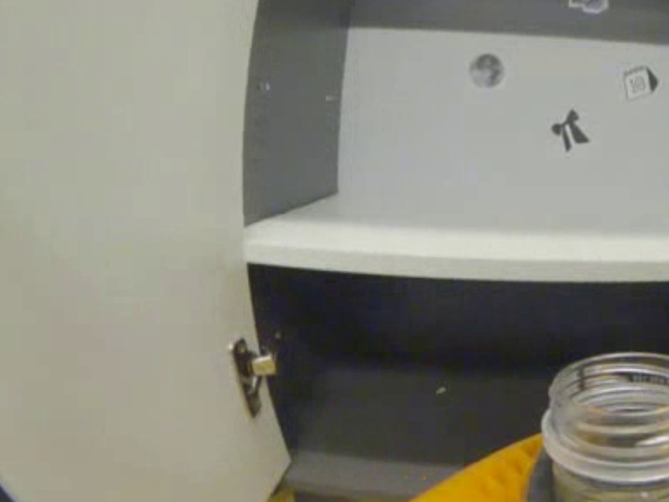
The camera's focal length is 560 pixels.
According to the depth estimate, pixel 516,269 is 324 mm from the camera.
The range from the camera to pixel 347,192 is 650 mm.
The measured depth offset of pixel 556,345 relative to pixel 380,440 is 111 mm.
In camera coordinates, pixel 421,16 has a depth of 572 mm.
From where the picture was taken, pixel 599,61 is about 522 mm away.
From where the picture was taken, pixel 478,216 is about 611 mm away.
